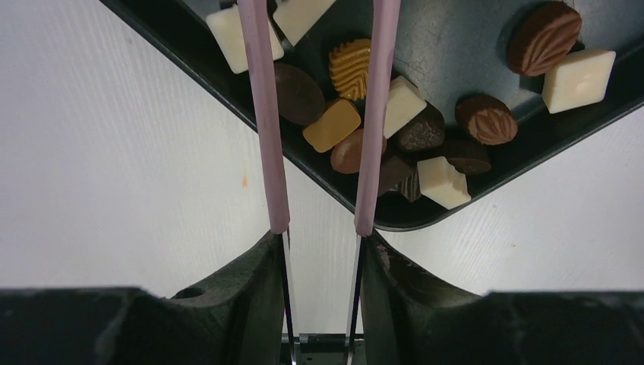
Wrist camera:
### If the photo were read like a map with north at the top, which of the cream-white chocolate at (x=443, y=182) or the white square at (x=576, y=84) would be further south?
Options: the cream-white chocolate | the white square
the cream-white chocolate

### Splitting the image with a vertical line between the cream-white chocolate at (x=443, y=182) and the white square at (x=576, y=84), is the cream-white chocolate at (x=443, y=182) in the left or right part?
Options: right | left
left

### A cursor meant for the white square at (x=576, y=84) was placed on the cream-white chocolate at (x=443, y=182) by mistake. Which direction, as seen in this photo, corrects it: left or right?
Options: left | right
right

